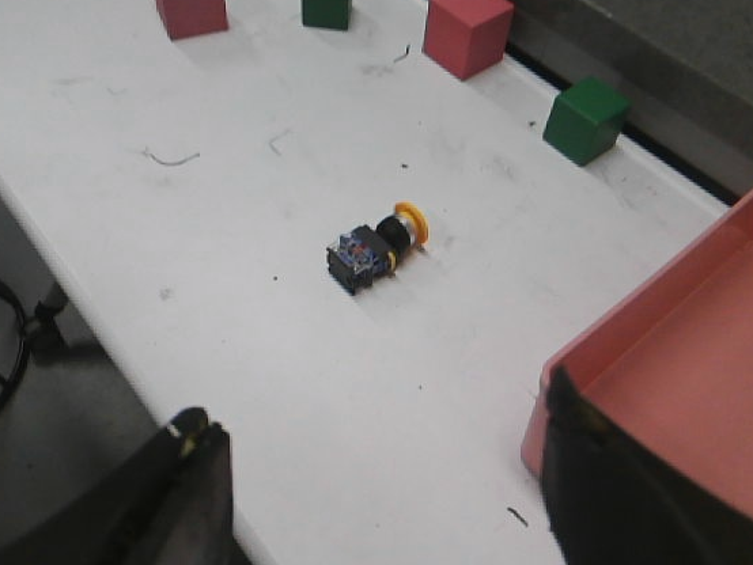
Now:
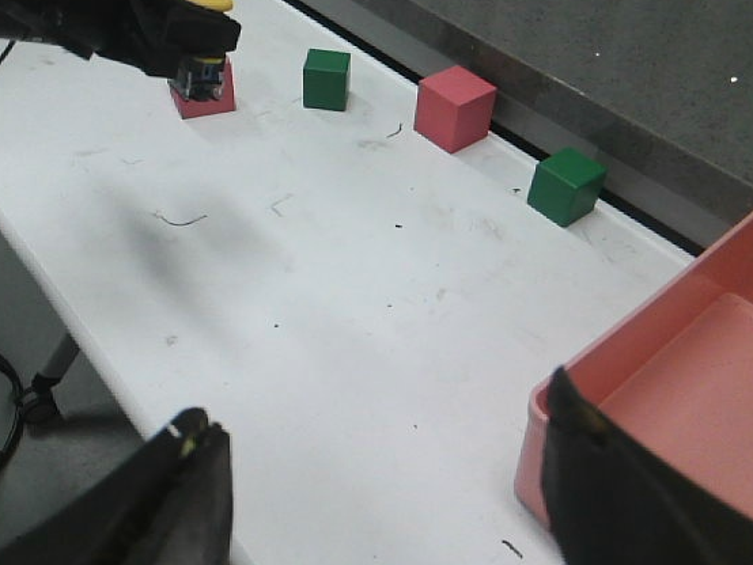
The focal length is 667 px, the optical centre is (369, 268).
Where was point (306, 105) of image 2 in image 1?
[305, 23]
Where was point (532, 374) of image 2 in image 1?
[544, 331]
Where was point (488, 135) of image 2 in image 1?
[503, 58]
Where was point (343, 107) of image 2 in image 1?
[345, 26]
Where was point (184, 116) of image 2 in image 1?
[172, 36]
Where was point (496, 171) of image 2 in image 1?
[511, 101]
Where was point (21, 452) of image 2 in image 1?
[27, 381]
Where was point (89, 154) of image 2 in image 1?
[70, 83]
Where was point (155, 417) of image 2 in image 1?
[153, 378]
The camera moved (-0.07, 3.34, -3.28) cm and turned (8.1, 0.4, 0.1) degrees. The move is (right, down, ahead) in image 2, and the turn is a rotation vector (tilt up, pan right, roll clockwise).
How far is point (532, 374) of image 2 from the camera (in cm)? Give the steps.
In image 1: (544, 331)
Lens distortion: small
With the camera's turn undone = (544, 331) rotated by (-8.1, -0.4, -0.1) degrees = (543, 428)
Disparity in y = 428 - 374 = 54 px
Pixels from centre = 428 - 268 = 160 px
Depth = (focal length · move down - pixels from centre · move ahead) / disparity = (667 · 3.34 - 160 · (-3.28)) / 54 = (2227.78 - (-524.8)) / 54 = 2752.58 / 54 = 51.0 cm
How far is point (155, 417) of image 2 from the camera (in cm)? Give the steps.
In image 1: (153, 378)
Lens distortion: small
With the camera's turn undone = (153, 378) rotated by (-8.1, -0.4, -0.1) degrees = (141, 479)
Disparity in y = 479 - 417 = 62 px
Pixels from centre = 479 - 268 = 211 px
Depth = (focal length · move down - pixels from centre · move ahead) / disparity = (667 · 3.34 - 211 · (-3.28)) / 62 = (2227.78 - (-692.08)) / 62 = 2919.86 / 62 = 47.1 cm
